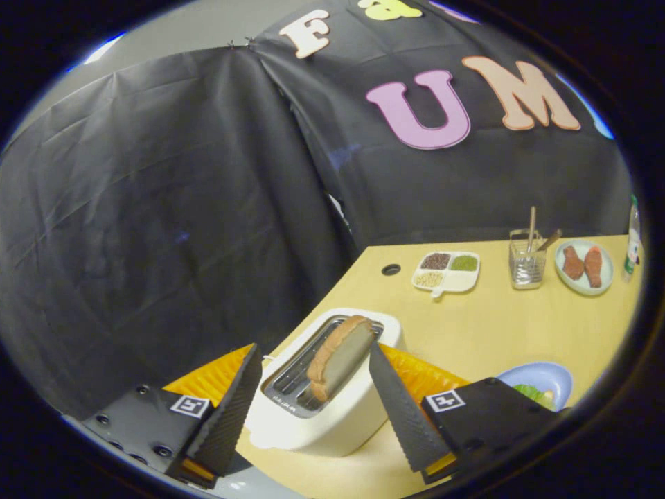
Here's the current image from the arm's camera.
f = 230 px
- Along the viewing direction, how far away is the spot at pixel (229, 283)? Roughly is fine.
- The spot at pixel (229, 283) appears at a camera distance of 62 cm.
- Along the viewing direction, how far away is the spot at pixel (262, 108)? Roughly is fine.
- The spot at pixel (262, 108) appears at a camera distance of 69 cm.
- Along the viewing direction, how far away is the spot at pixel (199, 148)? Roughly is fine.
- The spot at pixel (199, 148) appears at a camera distance of 55 cm.
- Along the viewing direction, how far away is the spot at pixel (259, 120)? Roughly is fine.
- The spot at pixel (259, 120) appears at a camera distance of 69 cm.
